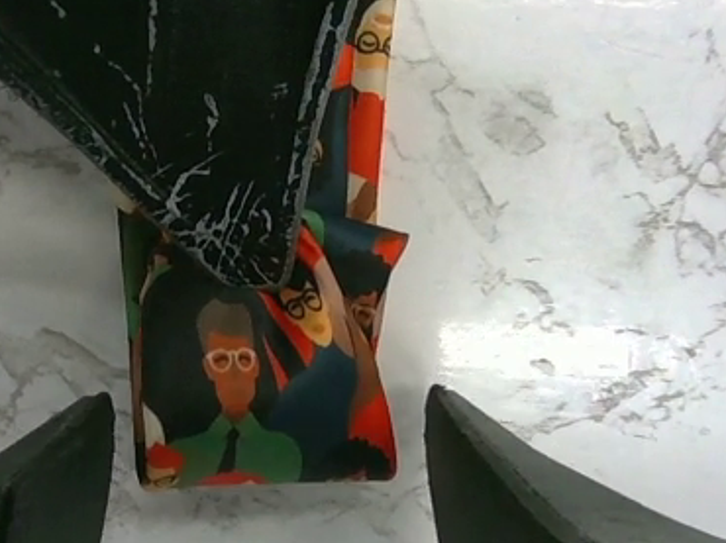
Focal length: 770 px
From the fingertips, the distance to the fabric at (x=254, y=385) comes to 0.6 inches.
